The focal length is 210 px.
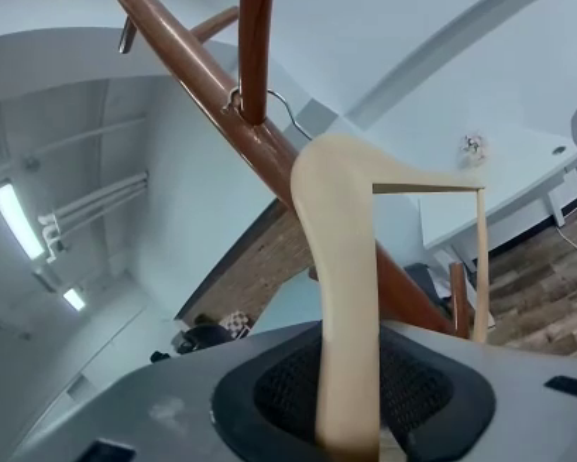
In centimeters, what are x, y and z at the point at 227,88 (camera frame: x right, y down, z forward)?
(-4.5, -9.4, 12.9)

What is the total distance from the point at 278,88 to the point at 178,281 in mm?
3466

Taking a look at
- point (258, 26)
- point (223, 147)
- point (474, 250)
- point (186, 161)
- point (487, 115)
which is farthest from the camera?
point (186, 161)

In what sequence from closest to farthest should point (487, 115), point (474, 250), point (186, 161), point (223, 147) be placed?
point (487, 115), point (474, 250), point (223, 147), point (186, 161)

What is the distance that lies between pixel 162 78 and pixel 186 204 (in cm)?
125.5

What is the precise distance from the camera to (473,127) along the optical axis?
811 mm

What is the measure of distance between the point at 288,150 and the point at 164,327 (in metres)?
6.063

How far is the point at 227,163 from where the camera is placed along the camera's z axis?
171.7cm

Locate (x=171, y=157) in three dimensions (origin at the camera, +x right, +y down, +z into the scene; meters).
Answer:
(-1.207, -0.711, 2.049)

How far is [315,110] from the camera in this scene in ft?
3.300

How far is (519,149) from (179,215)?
9.896 feet

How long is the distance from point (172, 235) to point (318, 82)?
8.409 feet

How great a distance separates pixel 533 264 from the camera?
2.504 feet

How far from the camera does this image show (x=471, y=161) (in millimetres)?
843

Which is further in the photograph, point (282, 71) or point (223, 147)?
point (223, 147)

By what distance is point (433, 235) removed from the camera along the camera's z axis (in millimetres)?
772

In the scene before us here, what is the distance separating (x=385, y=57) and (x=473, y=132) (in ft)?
2.123

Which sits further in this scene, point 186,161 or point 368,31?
point 186,161

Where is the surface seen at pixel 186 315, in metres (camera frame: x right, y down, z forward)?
(-2.338, 1.895, 4.681)

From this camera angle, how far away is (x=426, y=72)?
31.63 inches

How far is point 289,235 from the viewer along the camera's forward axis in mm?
1940

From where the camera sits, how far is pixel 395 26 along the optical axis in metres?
0.697

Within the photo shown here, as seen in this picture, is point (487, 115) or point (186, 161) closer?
point (487, 115)
